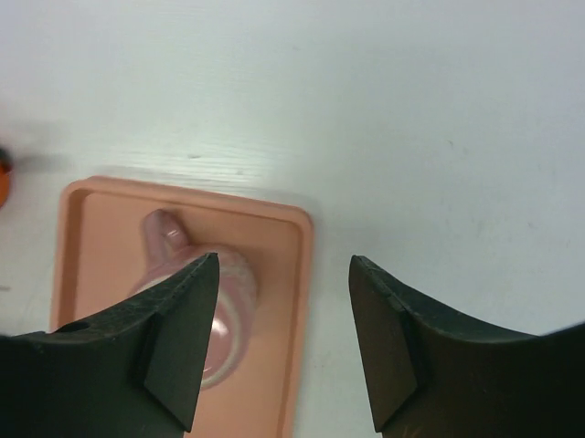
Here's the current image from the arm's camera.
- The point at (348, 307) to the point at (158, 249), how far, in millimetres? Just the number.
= 195
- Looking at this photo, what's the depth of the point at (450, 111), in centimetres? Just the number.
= 36
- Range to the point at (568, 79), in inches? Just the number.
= 14
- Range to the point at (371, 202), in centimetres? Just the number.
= 36
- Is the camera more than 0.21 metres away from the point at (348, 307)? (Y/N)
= Y.
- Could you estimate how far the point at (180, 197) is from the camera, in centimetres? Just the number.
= 32
